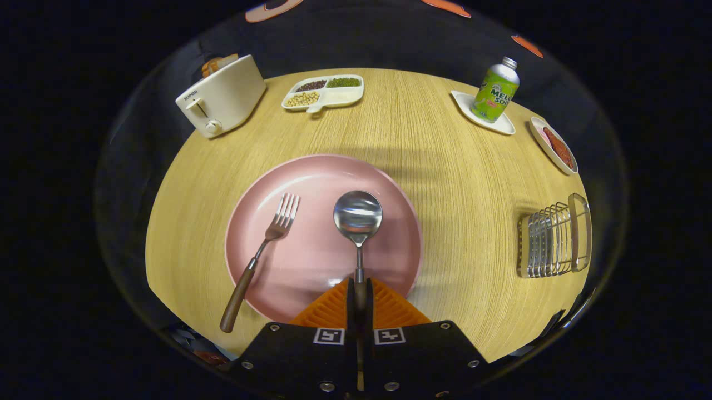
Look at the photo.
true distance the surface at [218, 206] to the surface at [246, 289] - 16.0 centimetres
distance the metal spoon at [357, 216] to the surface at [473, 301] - 17.7 centimetres
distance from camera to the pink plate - 20.9 centimetres
